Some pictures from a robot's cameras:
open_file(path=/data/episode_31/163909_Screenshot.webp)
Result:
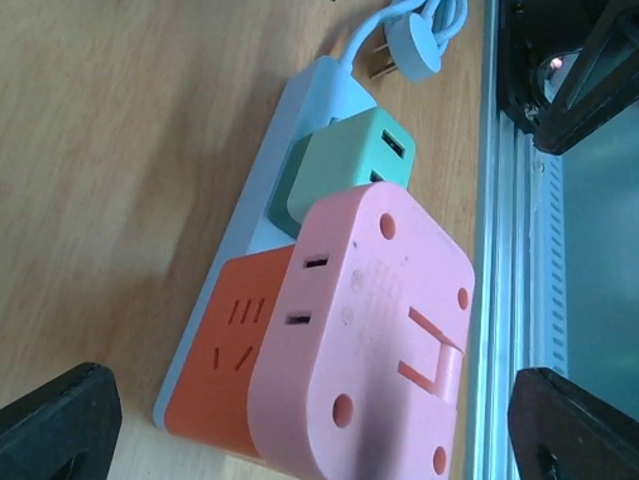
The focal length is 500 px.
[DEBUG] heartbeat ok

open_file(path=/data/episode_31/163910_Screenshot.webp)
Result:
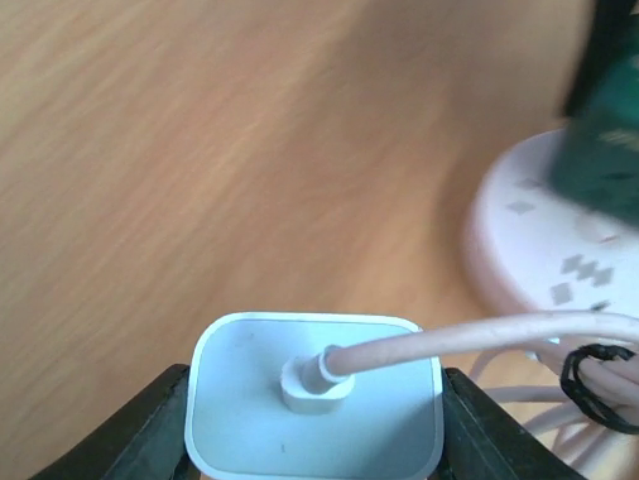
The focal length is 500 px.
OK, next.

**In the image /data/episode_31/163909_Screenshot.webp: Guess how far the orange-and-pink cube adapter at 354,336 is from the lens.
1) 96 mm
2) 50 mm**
1

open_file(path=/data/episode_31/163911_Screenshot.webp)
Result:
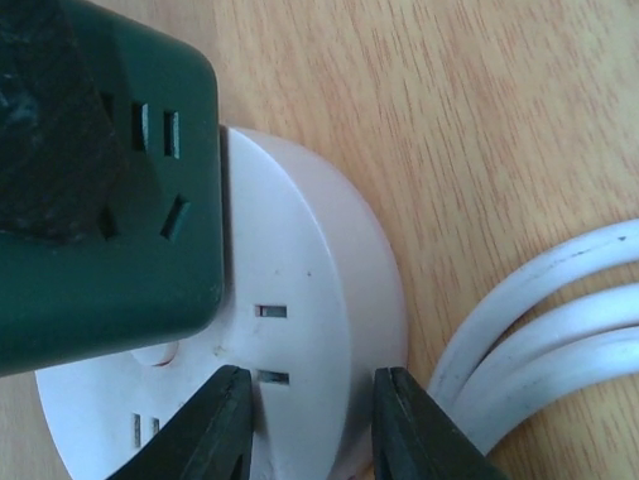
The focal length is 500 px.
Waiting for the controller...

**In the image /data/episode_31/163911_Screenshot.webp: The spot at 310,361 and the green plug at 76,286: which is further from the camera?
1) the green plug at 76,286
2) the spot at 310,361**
2

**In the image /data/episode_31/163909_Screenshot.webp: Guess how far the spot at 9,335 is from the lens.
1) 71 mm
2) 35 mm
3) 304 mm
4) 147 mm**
4

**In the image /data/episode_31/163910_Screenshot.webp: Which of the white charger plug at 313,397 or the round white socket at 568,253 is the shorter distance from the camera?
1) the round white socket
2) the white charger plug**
2

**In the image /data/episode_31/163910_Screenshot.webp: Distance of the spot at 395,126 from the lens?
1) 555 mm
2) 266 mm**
2

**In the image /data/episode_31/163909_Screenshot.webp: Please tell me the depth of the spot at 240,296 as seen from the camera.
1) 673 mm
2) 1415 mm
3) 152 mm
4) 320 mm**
3

